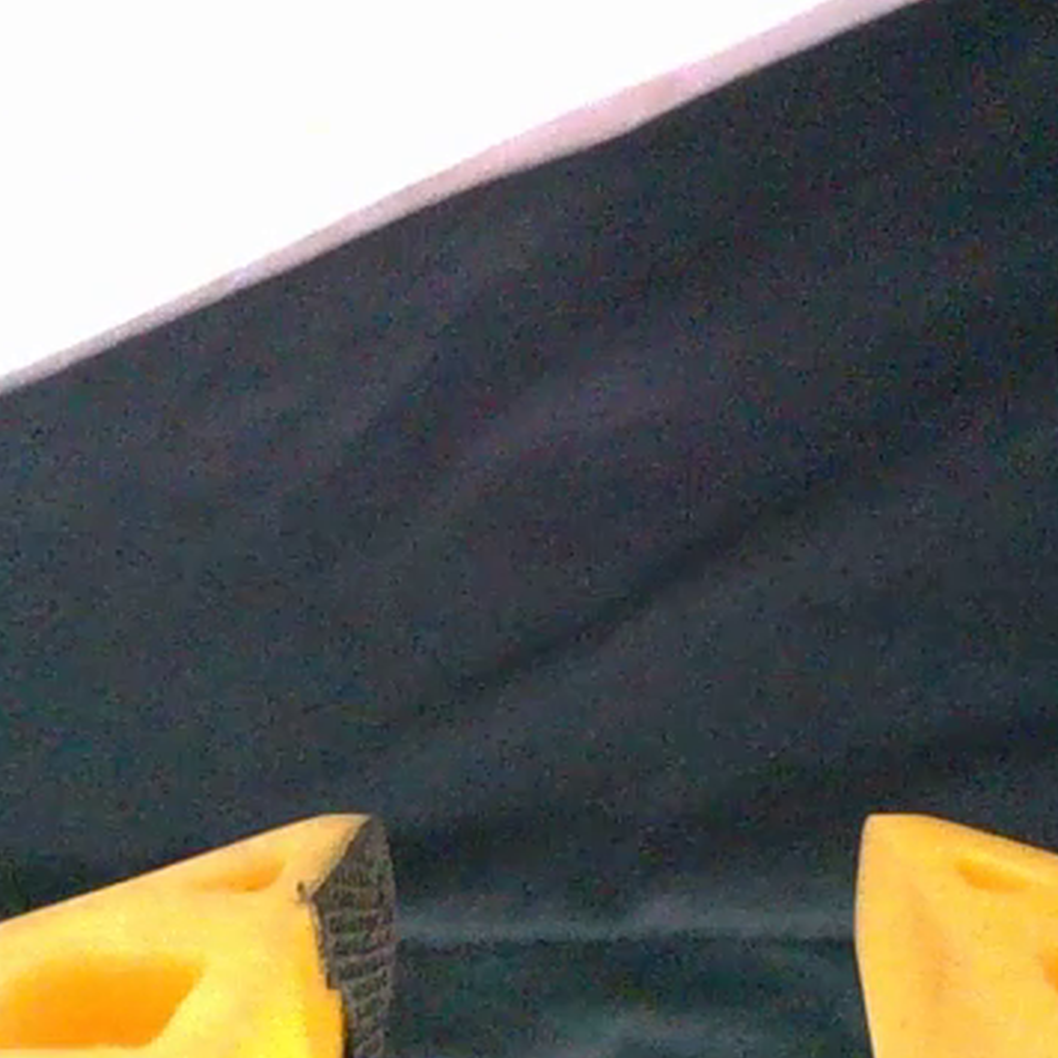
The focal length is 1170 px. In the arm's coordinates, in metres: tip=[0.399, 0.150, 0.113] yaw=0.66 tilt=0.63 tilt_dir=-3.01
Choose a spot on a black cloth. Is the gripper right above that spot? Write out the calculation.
Black cloth: at (1014, 420)
Where the gripper would land: (965, 581)
Gap right in the image ≈ 0.005 m
Gap up in the image ≈ 0.025 m
Image right, in the arm's axes = (cos(yaw), sin(yaw)) = (cos(0.66), sin(0.66)) = (0.790, 0.613)
Image up, in the arm's axes = (-sin(yaw), cos(yaw)) = (-0.613, 0.790)
Move = gap right × image right + gap up × image up = 0.005 × (0.790, 0.613) + 0.025 × (-0.613, 0.790) = (-0.011, 0.023) m
Goal = tip + move = (0.399, 0.150) + (-0.011, 0.023) = (0.388, 0.173) m
Distance to move = √((-0.011)² + 0.023²) = 0.025 m
Lined up (within 0.02 m)? 0.025 ≥ 0.02, so no
